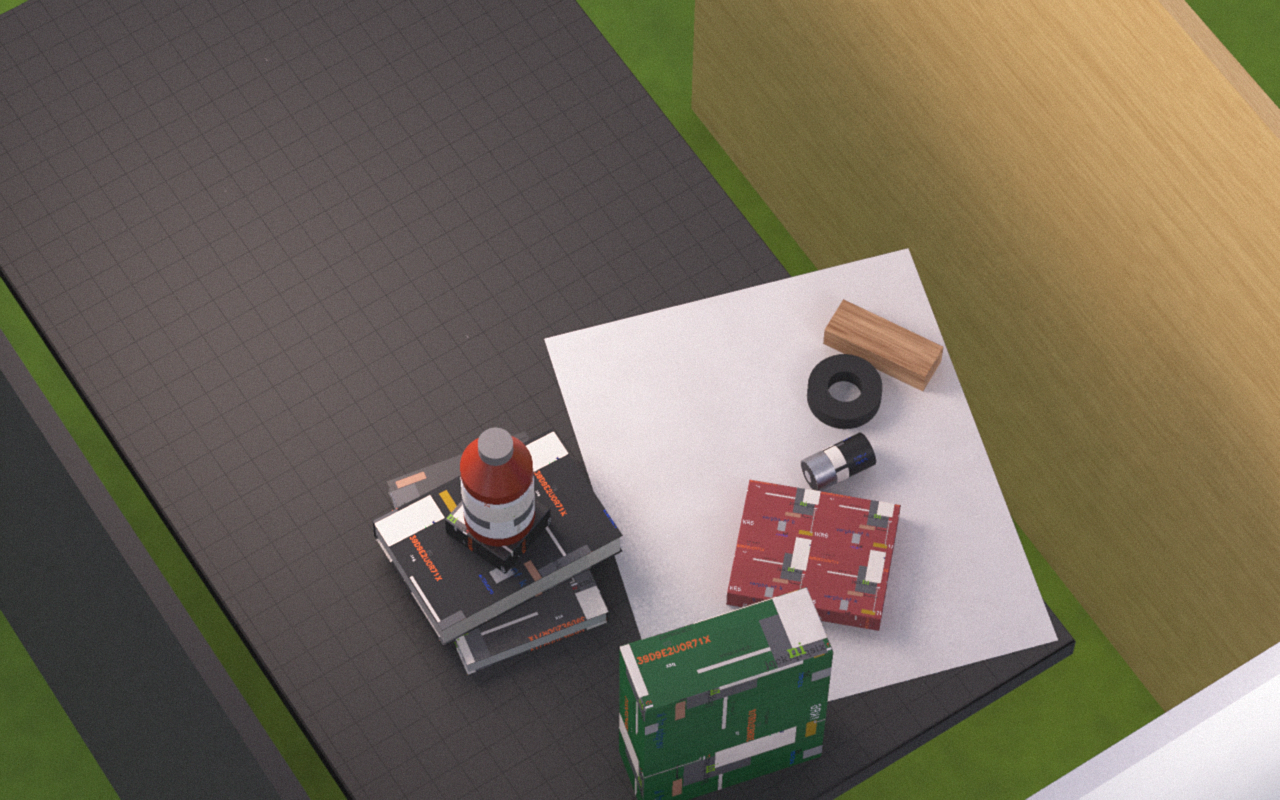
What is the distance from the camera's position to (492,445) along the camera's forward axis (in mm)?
3237

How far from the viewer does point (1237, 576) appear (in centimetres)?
392.6

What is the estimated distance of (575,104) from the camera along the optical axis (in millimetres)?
3660

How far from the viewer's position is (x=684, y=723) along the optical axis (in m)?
3.162

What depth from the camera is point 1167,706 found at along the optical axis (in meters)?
4.281

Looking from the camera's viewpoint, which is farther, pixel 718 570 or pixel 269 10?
pixel 269 10

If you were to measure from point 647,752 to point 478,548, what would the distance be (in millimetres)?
275

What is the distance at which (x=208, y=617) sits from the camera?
4.344 meters

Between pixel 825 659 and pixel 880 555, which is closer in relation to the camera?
pixel 825 659

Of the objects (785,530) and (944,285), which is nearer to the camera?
(785,530)

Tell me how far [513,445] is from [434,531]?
0.157 m

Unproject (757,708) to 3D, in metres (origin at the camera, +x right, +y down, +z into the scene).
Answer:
(0.098, 0.258, 3.188)

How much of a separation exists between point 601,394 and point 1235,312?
24.28 inches

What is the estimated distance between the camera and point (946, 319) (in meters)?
4.287

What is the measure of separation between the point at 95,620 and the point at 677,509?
0.609 metres

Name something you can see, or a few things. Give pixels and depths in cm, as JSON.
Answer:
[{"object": "book", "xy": [474, 583], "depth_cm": 335.0}]

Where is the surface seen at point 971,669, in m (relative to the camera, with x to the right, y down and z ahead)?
(0.293, 0.238, 3.372)

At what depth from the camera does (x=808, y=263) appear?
4580 millimetres
